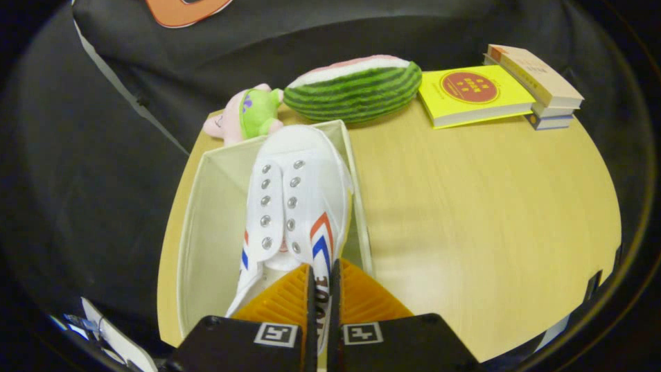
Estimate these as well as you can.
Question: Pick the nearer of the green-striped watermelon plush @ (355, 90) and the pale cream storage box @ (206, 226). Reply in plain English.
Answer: Between the green-striped watermelon plush @ (355, 90) and the pale cream storage box @ (206, 226), the one more in the foreground is the pale cream storage box.

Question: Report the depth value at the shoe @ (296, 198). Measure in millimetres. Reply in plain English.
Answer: From the lens, the shoe @ (296, 198) is about 159 millimetres away.

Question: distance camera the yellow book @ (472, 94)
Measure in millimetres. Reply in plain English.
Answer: The z-distance from the camera to the yellow book @ (472, 94) is 385 millimetres.

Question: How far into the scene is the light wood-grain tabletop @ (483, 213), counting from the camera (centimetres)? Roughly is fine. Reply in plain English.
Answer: Looking through the camera, the light wood-grain tabletop @ (483, 213) is about 30 centimetres away.

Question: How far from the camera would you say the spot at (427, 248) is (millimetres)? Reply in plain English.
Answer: The spot at (427, 248) is at a depth of 293 millimetres.

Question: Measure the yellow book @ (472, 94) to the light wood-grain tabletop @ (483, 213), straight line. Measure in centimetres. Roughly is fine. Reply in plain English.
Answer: A straight line from the yellow book @ (472, 94) to the light wood-grain tabletop @ (483, 213) would be 31 centimetres long.

